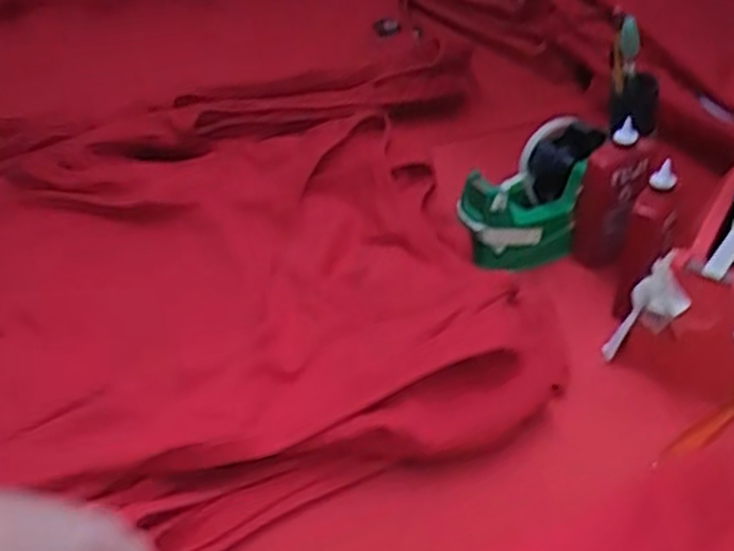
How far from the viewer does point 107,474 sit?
0.469 meters

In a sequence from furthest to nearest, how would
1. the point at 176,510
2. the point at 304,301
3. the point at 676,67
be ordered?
the point at 676,67 > the point at 304,301 > the point at 176,510

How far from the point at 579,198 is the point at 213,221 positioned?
29.5cm

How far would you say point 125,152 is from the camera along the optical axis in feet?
2.536

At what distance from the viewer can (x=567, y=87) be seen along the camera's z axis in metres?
0.913

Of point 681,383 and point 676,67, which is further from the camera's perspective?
point 676,67

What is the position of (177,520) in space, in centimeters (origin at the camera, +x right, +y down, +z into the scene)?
(-10.4, 13.5, 46.6)

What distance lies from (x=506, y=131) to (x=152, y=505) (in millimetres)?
556

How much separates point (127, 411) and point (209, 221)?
0.226m

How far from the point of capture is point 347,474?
51.0cm

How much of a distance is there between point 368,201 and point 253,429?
269 millimetres

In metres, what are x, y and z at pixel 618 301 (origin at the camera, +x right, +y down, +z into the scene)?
(0.183, 0.019, 0.609)

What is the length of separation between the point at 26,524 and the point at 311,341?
24.8 cm

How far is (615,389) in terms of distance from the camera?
569 millimetres

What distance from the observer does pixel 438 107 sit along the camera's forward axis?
2.835 feet

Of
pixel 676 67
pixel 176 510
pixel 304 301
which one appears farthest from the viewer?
pixel 676 67

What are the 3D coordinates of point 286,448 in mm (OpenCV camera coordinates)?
(-47, 102, 496)

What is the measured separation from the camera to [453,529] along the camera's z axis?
0.483 meters

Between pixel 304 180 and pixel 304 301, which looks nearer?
pixel 304 301

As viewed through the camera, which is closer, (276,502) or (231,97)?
(276,502)

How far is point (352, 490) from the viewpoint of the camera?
0.510 m

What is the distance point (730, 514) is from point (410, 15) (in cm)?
80.9

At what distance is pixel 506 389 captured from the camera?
52.3cm
